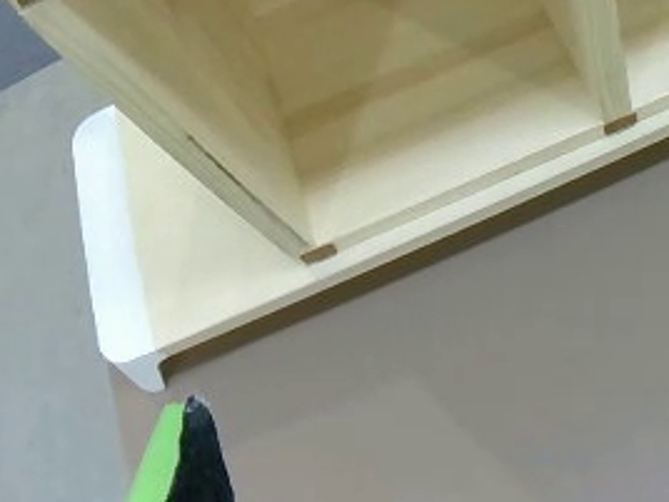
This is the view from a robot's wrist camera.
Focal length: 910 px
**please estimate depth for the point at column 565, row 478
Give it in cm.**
49.8 cm.

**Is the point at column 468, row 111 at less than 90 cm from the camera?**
Yes.

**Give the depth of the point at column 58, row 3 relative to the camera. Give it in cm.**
32.9 cm.

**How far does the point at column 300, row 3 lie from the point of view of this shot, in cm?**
60.0 cm.

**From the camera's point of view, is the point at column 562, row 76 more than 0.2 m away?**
Yes.

